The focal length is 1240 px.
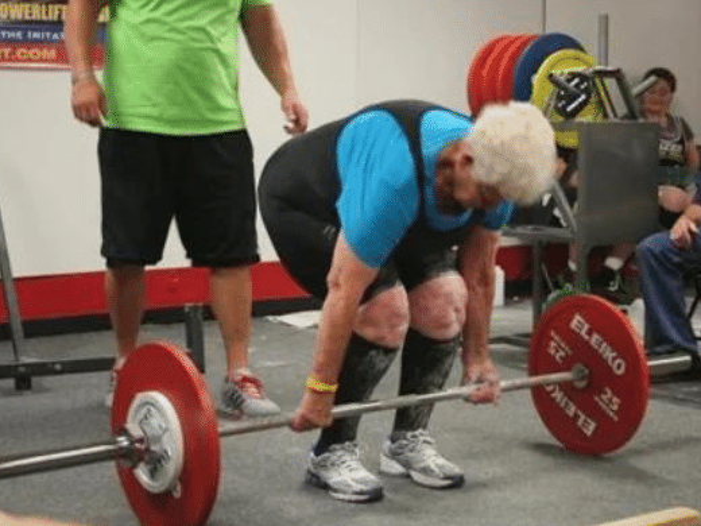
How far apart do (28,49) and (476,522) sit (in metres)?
2.97

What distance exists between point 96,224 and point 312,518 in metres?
2.67

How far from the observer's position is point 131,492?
248cm

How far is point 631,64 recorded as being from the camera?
6.35m

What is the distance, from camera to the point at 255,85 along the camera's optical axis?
5253 millimetres

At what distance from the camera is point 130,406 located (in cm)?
247

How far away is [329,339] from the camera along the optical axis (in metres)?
2.33

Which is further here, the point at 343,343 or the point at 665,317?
the point at 665,317

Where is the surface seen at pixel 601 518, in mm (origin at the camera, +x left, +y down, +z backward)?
(-527, 535, -2576)

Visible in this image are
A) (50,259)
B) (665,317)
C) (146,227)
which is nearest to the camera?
(146,227)

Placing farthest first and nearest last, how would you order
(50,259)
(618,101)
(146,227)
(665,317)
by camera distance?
(618,101), (50,259), (665,317), (146,227)

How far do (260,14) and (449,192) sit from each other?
48.9 inches

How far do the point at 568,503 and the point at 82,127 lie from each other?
290 cm

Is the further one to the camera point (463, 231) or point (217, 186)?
point (217, 186)

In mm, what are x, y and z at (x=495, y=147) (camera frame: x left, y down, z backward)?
(-263, -209, -2237)

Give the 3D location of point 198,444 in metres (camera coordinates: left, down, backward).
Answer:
(0.27, 0.33, -2.24)

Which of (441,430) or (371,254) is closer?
(371,254)

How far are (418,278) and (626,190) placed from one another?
5.67 ft

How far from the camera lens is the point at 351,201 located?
237cm

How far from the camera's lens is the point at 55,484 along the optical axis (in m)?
2.81

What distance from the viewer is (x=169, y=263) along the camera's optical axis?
5152mm

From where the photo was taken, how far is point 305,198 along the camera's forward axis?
8.74 feet

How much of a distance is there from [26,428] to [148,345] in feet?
3.54
